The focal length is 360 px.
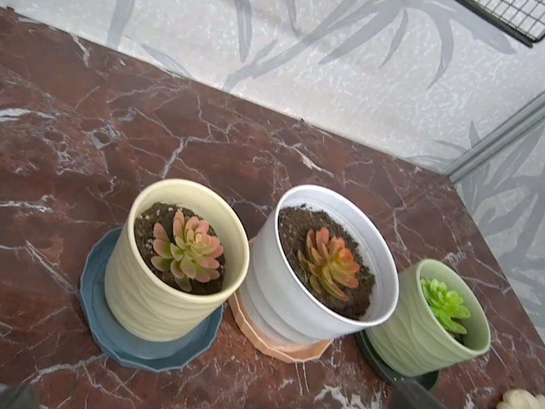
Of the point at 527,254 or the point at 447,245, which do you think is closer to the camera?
the point at 447,245

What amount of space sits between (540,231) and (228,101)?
0.666 metres

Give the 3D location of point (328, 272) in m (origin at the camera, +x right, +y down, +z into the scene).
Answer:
(0.047, 0.057, 0.344)

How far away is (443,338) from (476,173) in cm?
63.7

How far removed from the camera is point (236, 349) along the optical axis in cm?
36.3

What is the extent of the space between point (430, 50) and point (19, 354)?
735 millimetres

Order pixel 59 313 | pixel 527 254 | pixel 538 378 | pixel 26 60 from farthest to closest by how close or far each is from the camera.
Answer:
1. pixel 527 254
2. pixel 538 378
3. pixel 26 60
4. pixel 59 313

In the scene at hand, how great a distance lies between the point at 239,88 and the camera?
0.645 meters

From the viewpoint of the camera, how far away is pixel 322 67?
66.0 centimetres

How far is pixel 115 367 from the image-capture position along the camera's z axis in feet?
0.942

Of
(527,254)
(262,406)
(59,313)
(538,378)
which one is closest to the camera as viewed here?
(59,313)

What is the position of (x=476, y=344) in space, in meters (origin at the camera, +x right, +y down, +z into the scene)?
(0.215, 0.141, 0.443)

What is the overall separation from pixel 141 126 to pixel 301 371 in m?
0.331

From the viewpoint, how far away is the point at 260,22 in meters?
0.569

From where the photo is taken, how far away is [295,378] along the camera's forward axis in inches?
15.18

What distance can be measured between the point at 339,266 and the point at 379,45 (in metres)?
0.452

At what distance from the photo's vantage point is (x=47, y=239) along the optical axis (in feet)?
1.004

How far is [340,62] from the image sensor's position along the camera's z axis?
662 mm

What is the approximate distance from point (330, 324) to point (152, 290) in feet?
0.473

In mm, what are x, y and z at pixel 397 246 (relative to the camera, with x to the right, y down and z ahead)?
(194, 63, 636)

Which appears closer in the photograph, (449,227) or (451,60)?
(451,60)

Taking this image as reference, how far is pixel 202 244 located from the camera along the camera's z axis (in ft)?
0.963

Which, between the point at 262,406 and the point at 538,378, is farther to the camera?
the point at 538,378
